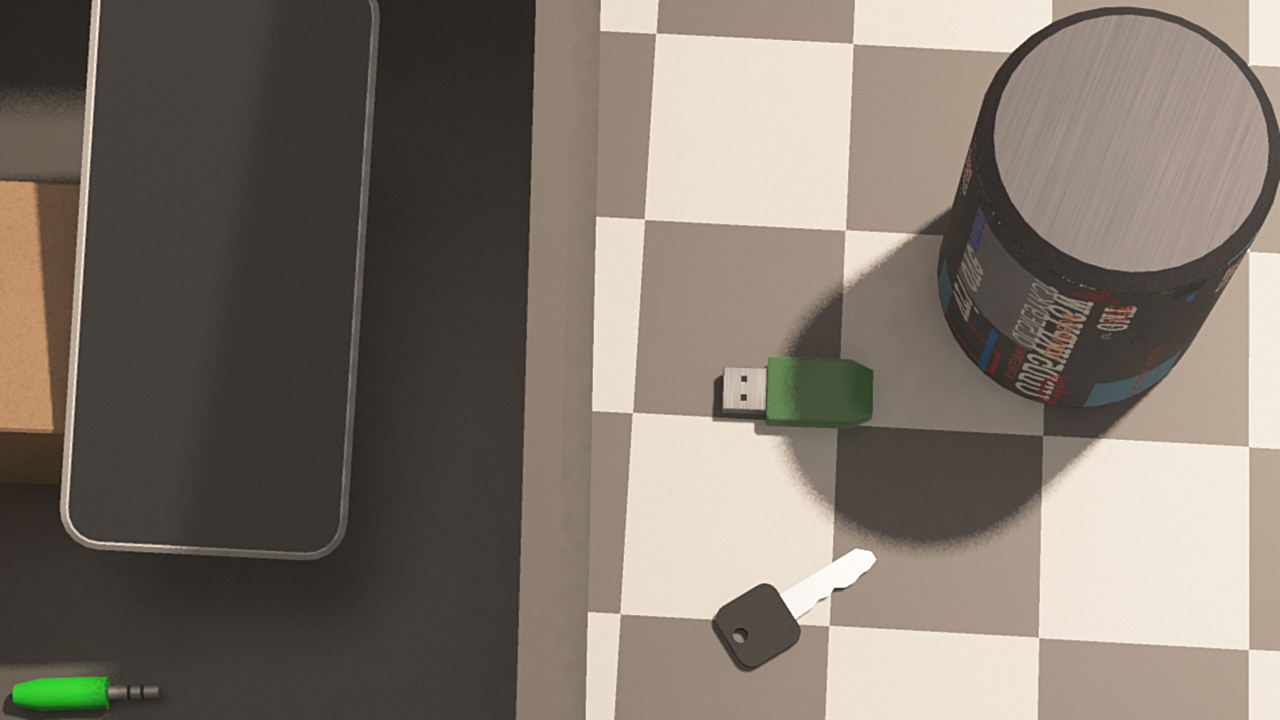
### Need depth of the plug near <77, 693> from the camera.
Around 77.2 cm

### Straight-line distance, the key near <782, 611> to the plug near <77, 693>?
Around 18.7 cm

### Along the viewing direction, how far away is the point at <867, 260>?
Around 81.7 cm

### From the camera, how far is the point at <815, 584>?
Around 78.8 cm

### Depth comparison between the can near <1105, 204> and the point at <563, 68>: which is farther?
The can near <1105, 204>

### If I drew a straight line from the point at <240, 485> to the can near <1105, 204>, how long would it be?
Around 22.6 cm

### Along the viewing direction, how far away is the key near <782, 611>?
Around 78.6 cm

